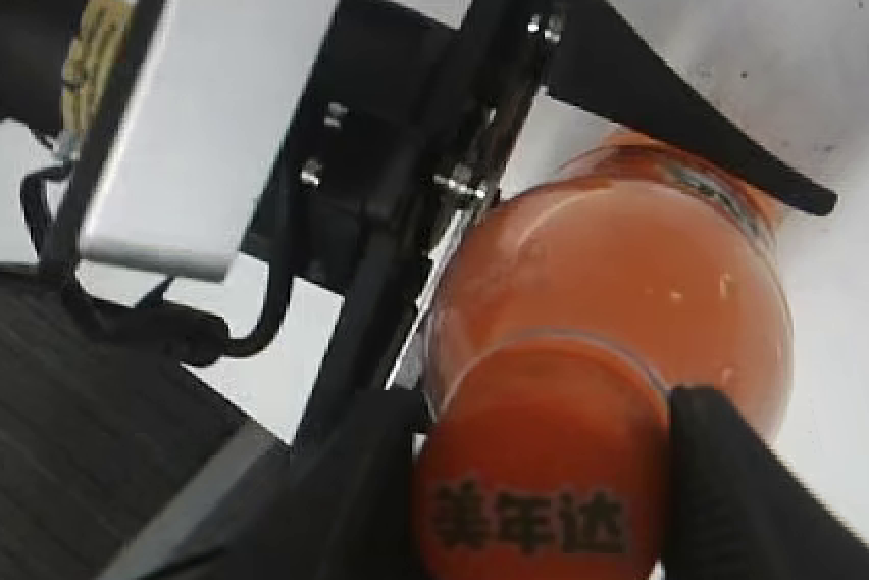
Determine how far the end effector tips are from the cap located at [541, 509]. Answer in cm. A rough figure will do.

That's about 2 cm.

